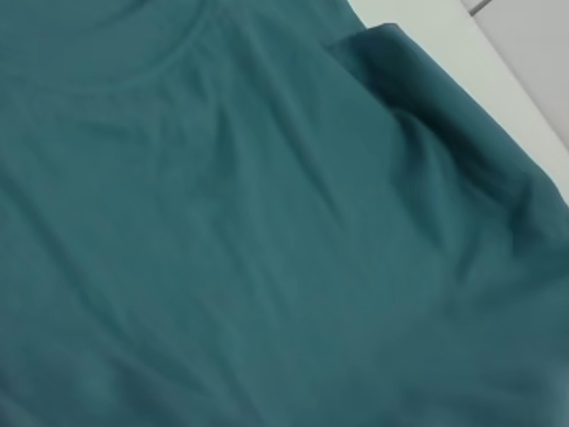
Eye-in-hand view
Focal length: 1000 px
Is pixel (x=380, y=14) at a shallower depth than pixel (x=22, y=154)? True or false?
False
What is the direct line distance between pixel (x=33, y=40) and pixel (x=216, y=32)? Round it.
5 inches
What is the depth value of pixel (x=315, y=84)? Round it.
21 inches
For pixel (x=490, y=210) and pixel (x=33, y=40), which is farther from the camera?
Pixel (x=490, y=210)
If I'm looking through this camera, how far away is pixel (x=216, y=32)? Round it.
19 inches
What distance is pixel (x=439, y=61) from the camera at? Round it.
29 inches
